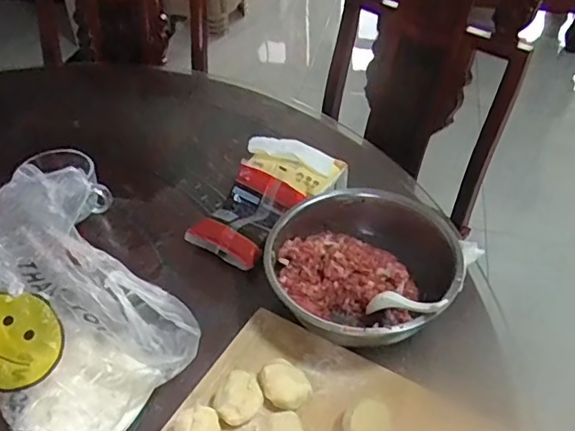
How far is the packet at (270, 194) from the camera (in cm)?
76.9
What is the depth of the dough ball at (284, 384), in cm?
56.7
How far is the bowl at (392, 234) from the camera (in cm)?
65.6
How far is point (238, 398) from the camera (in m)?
0.541
